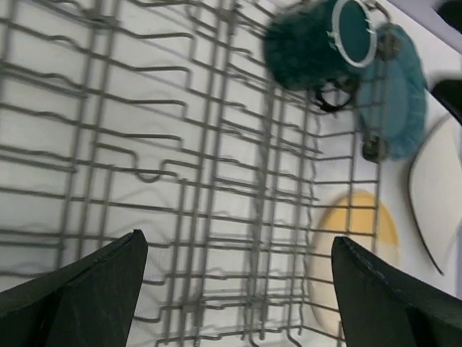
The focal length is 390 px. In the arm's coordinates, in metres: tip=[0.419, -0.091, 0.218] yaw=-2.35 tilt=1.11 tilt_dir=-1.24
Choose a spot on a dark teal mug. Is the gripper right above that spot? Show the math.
Dark teal mug: pixel (319, 42)
Spot straight below the gripper: (73, 227)
Offset right in the image ≈ 0.196 m
Offset up in the image ≈ 0.179 m
Image right, in the arm's axes = (cos(yaw), sin(yaw)) = (cos(-2.35), sin(-2.35)) = (-0.703, -0.711)
Image up, in the arm's axes = (-sin(yaw), cos(yaw)) = (0.711, -0.703)
Move = offset right · image right + offset up · image up = 0.196 · (-0.703, -0.711) + 0.179 · (0.711, -0.703) = (-0.011, -0.265) m
New position = tip + move = (0.419, -0.091) + (-0.011, -0.265) = (0.408, -0.356) m
Length of the move = √((-0.011)² + (-0.265)²) = 0.265 m
Lined up (within 0.02 m)? 0.265 ≥ 0.02, so no
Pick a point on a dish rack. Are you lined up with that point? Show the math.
Dish rack: pixel (111, 104)
Spot straight below the gripper: (73, 227)
Offset right in the image ≈ 0.025 m
Offset up in the image ≈ 0.101 m
Image right, in the arm's axes = (cos(yaw), sin(yaw)) = (cos(-2.35), sin(-2.35)) = (-0.703, -0.711)
Image up, in the arm's axes = (-sin(yaw), cos(yaw)) = (0.711, -0.703)
Move = offset right · image right + offset up · image up = 0.025 · (-0.703, -0.711) + 0.101 · (0.711, -0.703) = (0.054, -0.089) m
New position = tip + move = (0.419, -0.091) + (0.054, -0.089) = (0.473, -0.180) m
Length of the move = √(0.054² + (-0.089)²) = 0.104 m
Lined up (within 0.02 m)? 0.104 ≥ 0.02, so no
